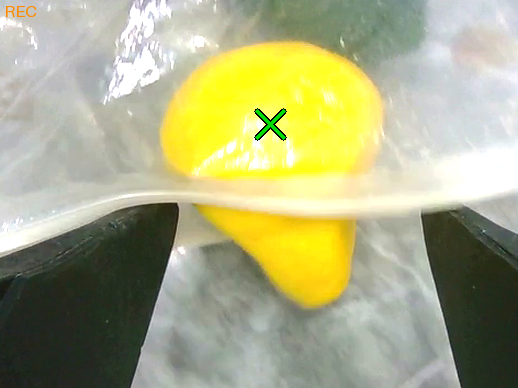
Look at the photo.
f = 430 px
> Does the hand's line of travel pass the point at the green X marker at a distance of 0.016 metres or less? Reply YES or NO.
NO
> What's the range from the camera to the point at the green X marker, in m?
The distance from the camera to the point at the green X marker is 0.124 metres.
